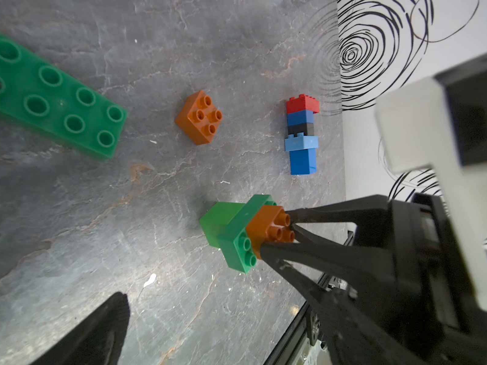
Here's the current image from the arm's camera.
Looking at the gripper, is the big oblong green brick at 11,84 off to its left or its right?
Confirmed: left.
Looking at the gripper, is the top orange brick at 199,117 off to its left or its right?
Confirmed: left.
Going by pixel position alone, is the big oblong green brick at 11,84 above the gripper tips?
Yes.
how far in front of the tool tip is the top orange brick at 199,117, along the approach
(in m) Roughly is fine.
0.12 metres along the approach axis.
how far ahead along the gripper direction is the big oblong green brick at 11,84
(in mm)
42 millimetres ahead.
